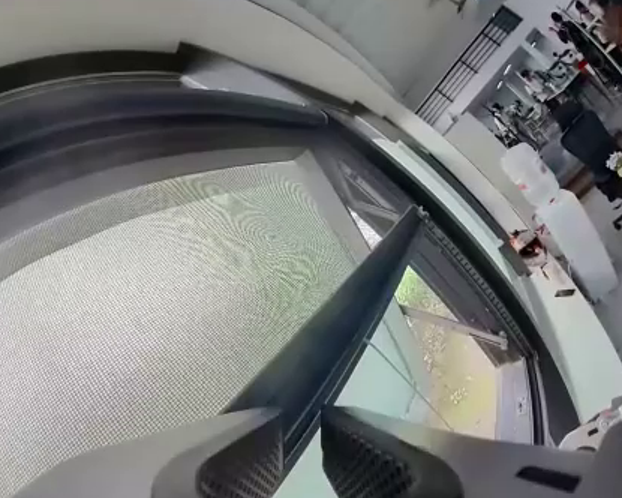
How far away from the viewer does the point at (496, 300) sit? (Unit: inches) Roughly is fine.
17 in

camera to the point at (415, 414) distance pls
(Unit: inches) Roughly is fine.
19 in

Depth comparison between the point at (125, 359) and the point at (334, 467): which is farther?
the point at (125, 359)

What depth would a depth sensor at the camera report for the point at (480, 123)? (Unit: inches) Roughly is fine.
86 in

So how much further back is the point at (504, 257) than the point at (92, 357), then? (Unit: inches) Roughly is fine.
61 in

